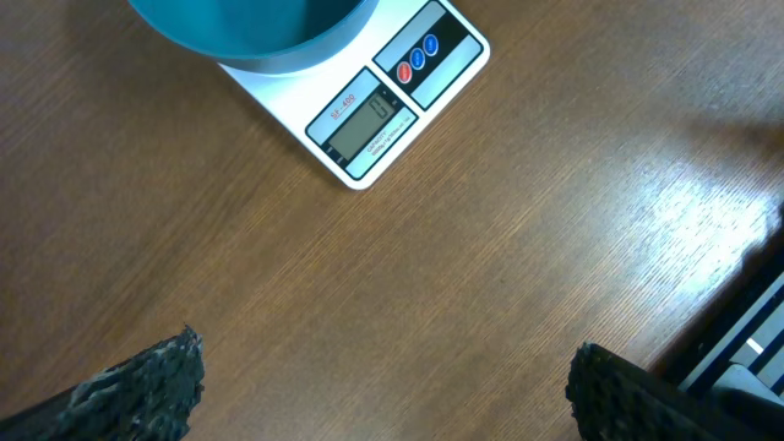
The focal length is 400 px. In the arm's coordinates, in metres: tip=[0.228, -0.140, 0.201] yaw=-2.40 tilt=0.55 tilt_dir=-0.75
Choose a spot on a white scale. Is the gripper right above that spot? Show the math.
White scale: pixel (355, 104)
Spot straight below the gripper: (404, 289)
Offset right in the image ≈ -0.037 m
Offset up in the image ≈ 0.137 m
Image right, in the arm's axes = (cos(yaw), sin(yaw)) = (cos(-2.40), sin(-2.40)) = (-0.737, -0.675)
Image up, in the arm's axes = (-sin(yaw), cos(yaw)) = (0.675, -0.737)
Move = offset right × image right + offset up × image up = -0.037 × (-0.737, -0.675) + 0.137 × (0.675, -0.737) = (0.120, -0.076) m
Target = tip + move = (0.228, -0.140) + (0.120, -0.076) = (0.348, -0.216) m
Length of the move = √(0.120² + (-0.076)²) = 0.142 m
Lined up (within 0.02 m)? 0.142 ≥ 0.02, so no
